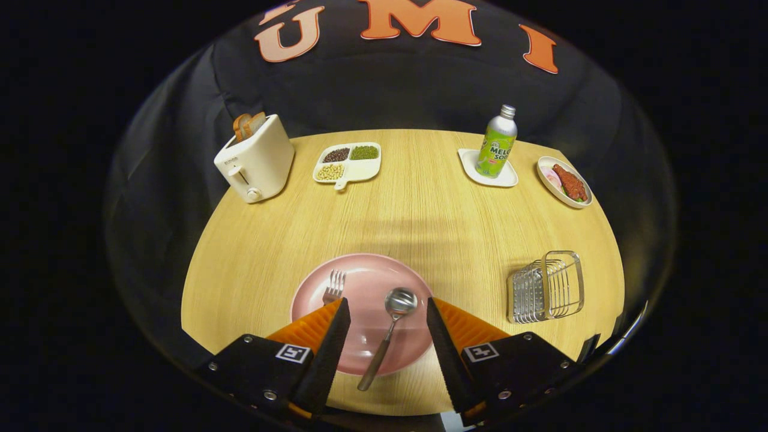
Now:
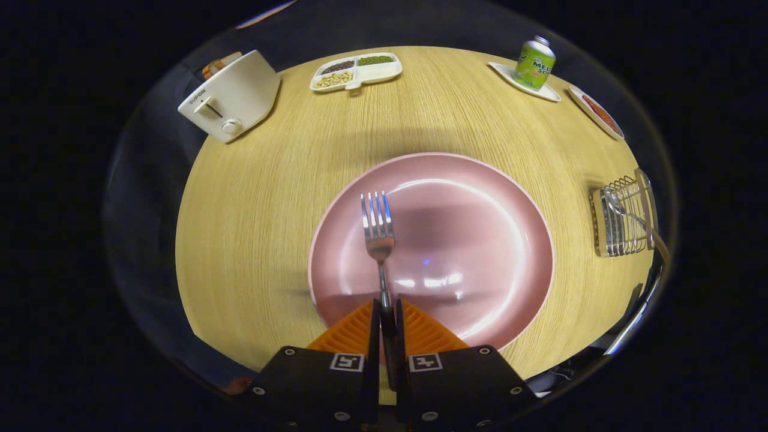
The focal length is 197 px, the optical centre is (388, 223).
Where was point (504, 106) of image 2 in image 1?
[449, 206]
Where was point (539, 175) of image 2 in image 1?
[455, 264]
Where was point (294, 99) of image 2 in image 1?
[301, 181]
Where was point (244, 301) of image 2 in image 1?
[243, 317]
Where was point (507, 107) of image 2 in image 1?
[451, 207]
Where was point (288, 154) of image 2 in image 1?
[291, 232]
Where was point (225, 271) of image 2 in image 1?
[234, 296]
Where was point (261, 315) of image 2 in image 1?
[253, 329]
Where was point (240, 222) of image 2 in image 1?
[252, 268]
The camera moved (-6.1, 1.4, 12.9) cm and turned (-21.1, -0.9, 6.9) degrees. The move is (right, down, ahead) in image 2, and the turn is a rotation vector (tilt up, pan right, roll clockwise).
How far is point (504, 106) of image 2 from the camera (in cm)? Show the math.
In image 1: (449, 206)
Lens distortion: too large to triangulate
Estimated depth ≈ 20.1 cm
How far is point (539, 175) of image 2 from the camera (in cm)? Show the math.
In image 1: (455, 264)
Lens distortion: too large to triangulate
Estimated depth ≈ 17.1 cm
